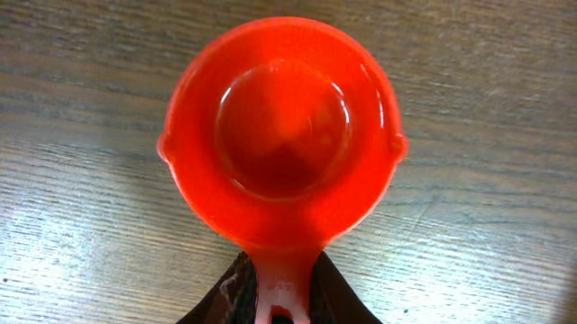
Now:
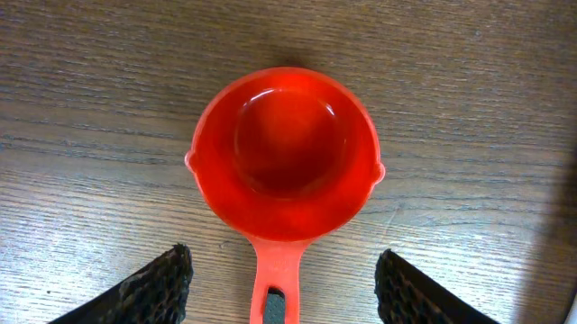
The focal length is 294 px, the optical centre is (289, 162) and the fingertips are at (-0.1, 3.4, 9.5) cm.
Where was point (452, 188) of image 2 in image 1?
[495, 180]
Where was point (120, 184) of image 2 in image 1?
[98, 154]
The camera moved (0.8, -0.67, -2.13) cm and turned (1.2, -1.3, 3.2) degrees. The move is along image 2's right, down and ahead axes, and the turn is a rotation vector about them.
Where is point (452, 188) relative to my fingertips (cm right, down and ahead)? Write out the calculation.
Same point in image 1: (495, 180)
Lens distortion: small
Without the rotation = (495, 180) rotated by (-1.2, 1.3, -3.2) degrees = (506, 175)
Parallax in x = 506 - 452 = 54 px
Pixels from centre = 506 - 289 = 217 px
Depth = (focal length * move right - pixels from centre * move ahead) / parallax = (294 * 0.8 - 217 * (-2.13)) / 54 = (235.2 - (-462.21)) / 54 = 697.41 / 54 = 12.9 cm
Right of the camera = (x - centre x) * depth / focal length = (452 - 289) * 12.9 / 294 = 7.2 cm
Down from the camera = (y - centre y) * depth / focal length = (188 - 162) * 12.9 / 294 = 1.1 cm
From the fingertips = (right, down, depth) - fingertips = (7.2, 1.1, 12.9) - (-0.1, 3.4, 9.5) = (7.3, -2.3, 3.4) cm
Between the fingers? no
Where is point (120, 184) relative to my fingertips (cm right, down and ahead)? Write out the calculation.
Same point in image 1: (98, 154)
Lens distortion: small, but there's too little parallax to triangulate reliably
Estimated depth ~ 12.3 cm
Right of the camera = (x - centre x) * depth / focal length = (120 - 289) * 12.3 / 294 = -7.1 cm
Down from the camera = (y - centre y) * depth / focal length = (184 - 162) * 12.3 / 294 = 0.9 cm
From the fingertips = (right, down, depth) - fingertips = (-7.1, 0.9, 12.3) - (-0.1, 3.4, 9.5) = (-7.0, -2.5, 2.8) cm
Between the fingers? no
